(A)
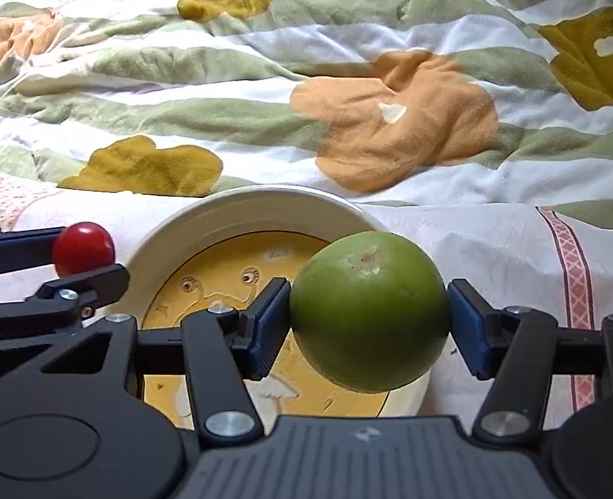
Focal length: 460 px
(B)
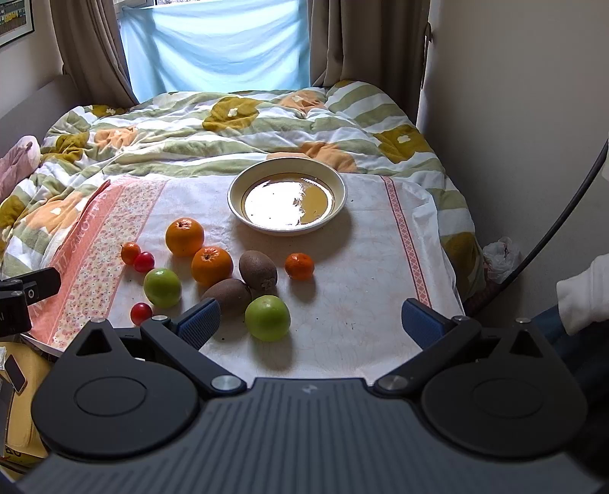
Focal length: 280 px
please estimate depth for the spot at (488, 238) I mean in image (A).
It's about 29 centimetres away.
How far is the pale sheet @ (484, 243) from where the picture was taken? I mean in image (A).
Estimated at 29 centimetres.
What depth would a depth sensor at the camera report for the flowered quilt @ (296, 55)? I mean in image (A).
Roughly 68 centimetres from the viewpoint.
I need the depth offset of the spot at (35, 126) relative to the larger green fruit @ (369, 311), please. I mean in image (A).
Looks like 65 centimetres.
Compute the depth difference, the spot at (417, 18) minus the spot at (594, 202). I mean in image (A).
Approximately 21 centimetres.
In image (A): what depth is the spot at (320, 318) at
I'd say 12 centimetres.
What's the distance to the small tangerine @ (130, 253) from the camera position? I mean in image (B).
38 centimetres, roughly.
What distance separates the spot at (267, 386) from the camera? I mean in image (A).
It's 26 centimetres away.
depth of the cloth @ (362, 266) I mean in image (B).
Around 40 centimetres.
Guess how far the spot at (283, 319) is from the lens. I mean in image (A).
About 13 centimetres from the camera.
